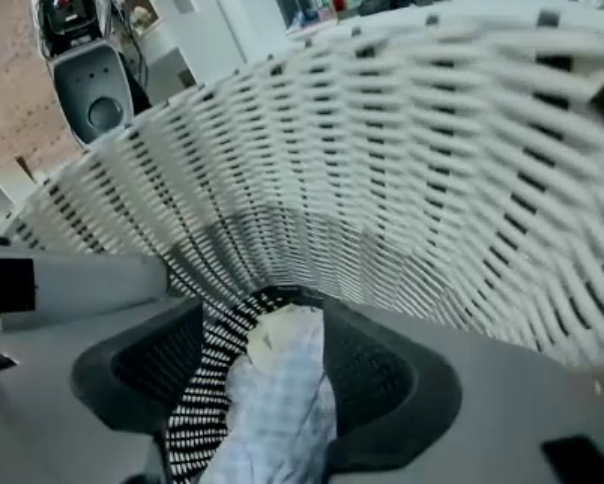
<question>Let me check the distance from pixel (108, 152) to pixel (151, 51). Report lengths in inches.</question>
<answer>About 44.6in.</answer>
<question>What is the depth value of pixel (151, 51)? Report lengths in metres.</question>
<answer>About 0.687m.</answer>
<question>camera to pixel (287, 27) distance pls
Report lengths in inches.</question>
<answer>About 39.5in.</answer>
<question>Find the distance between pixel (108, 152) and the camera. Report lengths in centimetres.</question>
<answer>About 14.3cm.</answer>
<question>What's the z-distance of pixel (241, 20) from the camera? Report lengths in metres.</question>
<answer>About 0.886m.</answer>
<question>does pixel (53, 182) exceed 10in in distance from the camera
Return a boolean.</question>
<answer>False</answer>
